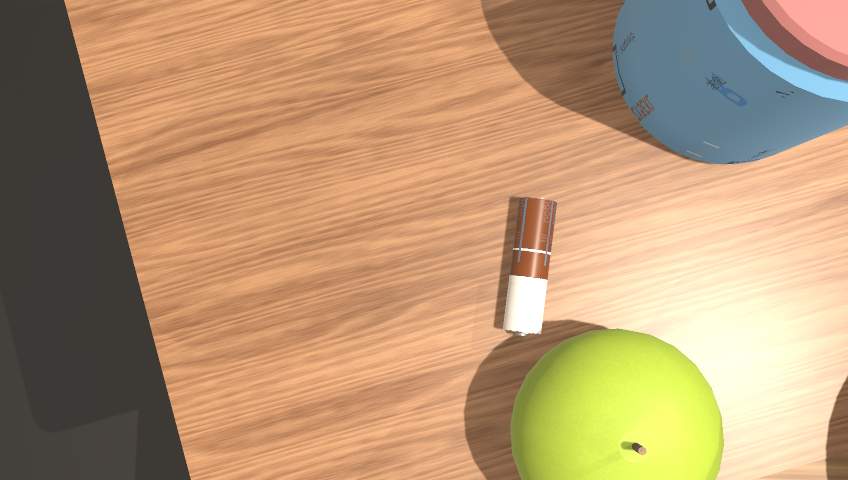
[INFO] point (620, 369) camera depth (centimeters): 34.7
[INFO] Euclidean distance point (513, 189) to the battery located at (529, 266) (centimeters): 3.3
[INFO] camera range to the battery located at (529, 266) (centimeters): 39.5
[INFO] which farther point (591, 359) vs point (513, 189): point (513, 189)
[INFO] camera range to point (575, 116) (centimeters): 41.2
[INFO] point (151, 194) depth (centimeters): 40.9
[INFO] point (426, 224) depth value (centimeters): 40.9
